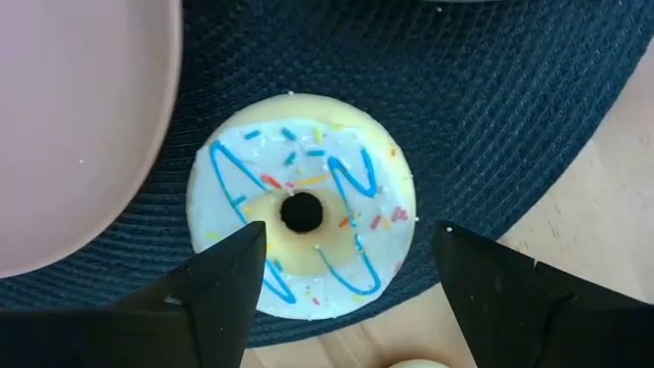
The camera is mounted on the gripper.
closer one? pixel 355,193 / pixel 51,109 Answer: Pixel 355,193
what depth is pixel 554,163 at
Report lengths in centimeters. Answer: About 13.0 cm
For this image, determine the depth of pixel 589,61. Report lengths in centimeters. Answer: About 12.0 cm
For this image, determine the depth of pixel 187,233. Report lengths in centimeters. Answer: About 14.6 cm
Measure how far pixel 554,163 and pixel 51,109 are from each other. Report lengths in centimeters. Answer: About 19.9 cm
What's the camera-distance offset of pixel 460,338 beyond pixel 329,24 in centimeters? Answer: About 3.7 cm
